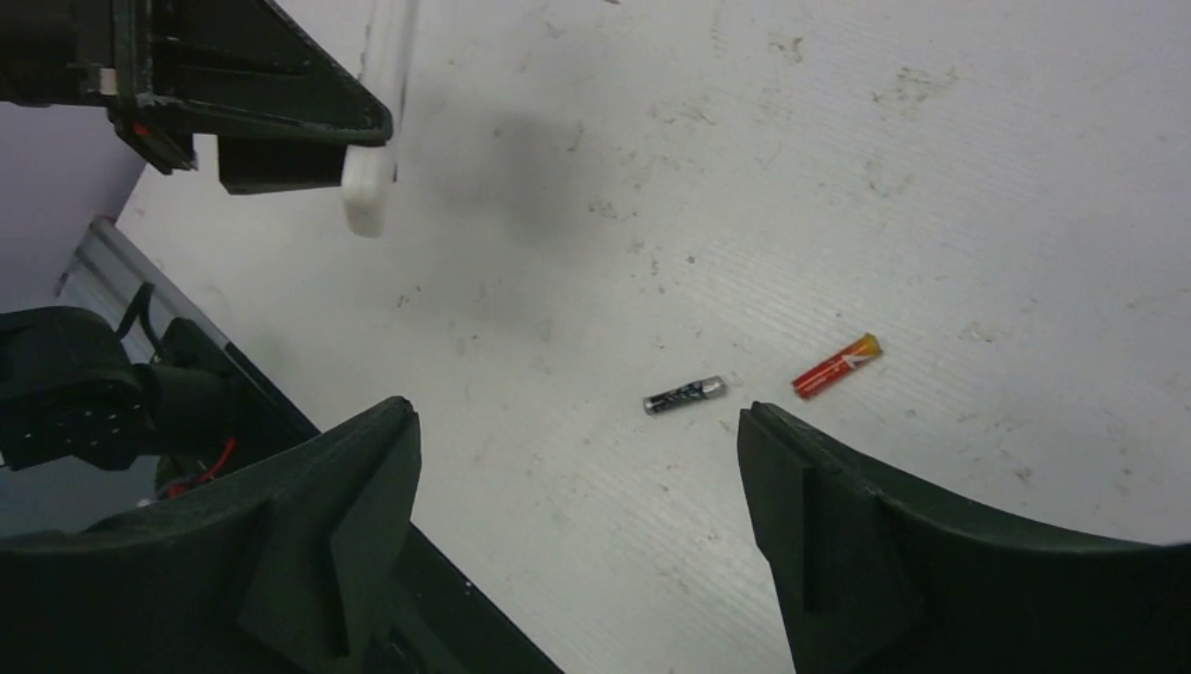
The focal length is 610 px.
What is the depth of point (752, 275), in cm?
31.7
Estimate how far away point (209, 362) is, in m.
0.473
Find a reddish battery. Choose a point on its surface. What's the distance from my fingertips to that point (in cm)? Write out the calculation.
Where the fingertips would meet: pixel (578, 411), depth ≈ 14.9 cm
Reddish battery: pixel (861, 350), depth ≈ 28.0 cm
Forward = object depth - fingertip depth = 28.0 - 14.9 = 13.1 cm
Right of the fingertips ≈ 12.7 cm
Down from the fingertips ≈ -1.2 cm
Distance = √(forward² + right² + down²) = √(13.1² + 12.7² + (-1.2)²) = 18.3 cm
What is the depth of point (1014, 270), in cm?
26.8
